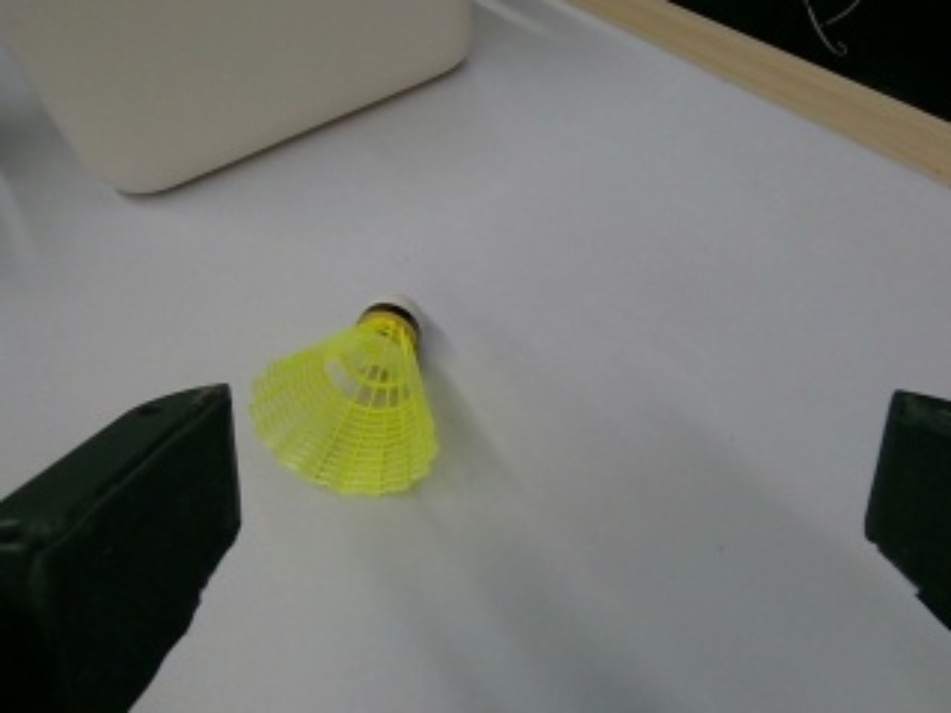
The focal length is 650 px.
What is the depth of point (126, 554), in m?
0.066
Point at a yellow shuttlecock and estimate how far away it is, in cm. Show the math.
Position in the image: (340, 408)
Edges: (254, 417), (424, 390)
Size in pixels = √((424 - 254)² + (417 - 390)²) = 172 px
Actual size ≈ 5.9 cm
Depth = focal length · actual size / size in pixels = 650 · 5.9 / 172 = 22.3 cm
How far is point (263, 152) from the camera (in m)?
0.374
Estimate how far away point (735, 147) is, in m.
0.361
